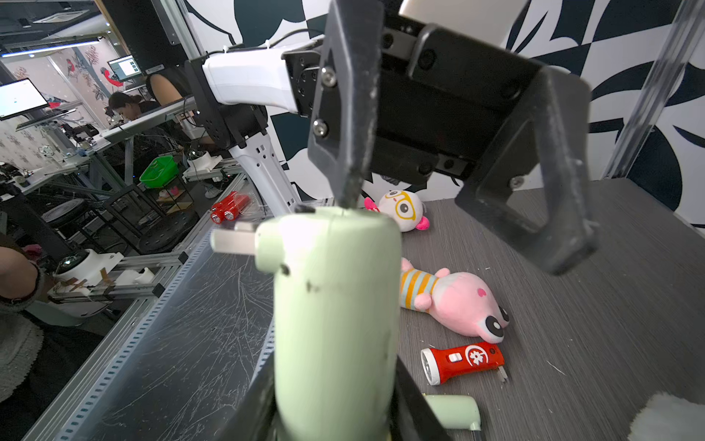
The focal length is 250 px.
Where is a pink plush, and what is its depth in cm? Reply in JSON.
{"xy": [456, 297], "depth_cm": 40.0}
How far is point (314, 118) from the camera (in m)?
0.121
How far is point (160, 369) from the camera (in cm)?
53.3
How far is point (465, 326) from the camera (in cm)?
39.4
